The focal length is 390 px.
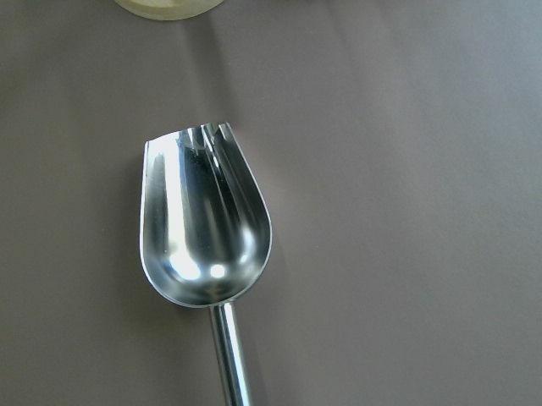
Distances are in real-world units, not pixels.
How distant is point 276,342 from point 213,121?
0.618 feet

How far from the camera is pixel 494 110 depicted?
31.2 centimetres

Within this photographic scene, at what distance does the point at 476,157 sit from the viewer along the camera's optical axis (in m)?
0.309

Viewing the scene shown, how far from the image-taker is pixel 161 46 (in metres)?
0.343

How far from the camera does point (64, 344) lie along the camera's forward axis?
0.323 m

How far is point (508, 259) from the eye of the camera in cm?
29.9

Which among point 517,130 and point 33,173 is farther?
point 33,173

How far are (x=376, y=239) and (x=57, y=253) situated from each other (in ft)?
0.873

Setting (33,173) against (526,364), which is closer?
(526,364)

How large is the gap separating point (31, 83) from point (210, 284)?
247 mm

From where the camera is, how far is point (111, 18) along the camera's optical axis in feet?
1.147

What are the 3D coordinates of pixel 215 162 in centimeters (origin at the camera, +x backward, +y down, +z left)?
(-30.7, -3.1, 4.4)

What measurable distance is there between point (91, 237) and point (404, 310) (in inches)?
10.32

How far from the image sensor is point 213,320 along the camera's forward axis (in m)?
0.289

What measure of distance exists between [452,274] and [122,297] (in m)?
0.264

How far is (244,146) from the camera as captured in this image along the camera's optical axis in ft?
1.073

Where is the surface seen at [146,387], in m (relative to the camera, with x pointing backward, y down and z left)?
(-0.313, 0.149, 0.101)

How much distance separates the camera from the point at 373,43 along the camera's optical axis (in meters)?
0.326

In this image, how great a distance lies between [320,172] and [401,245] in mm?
86

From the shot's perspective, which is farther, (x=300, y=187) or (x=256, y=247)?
(x=300, y=187)

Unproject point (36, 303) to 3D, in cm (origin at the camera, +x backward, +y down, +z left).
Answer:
(-32.9, 8.6, 19.8)
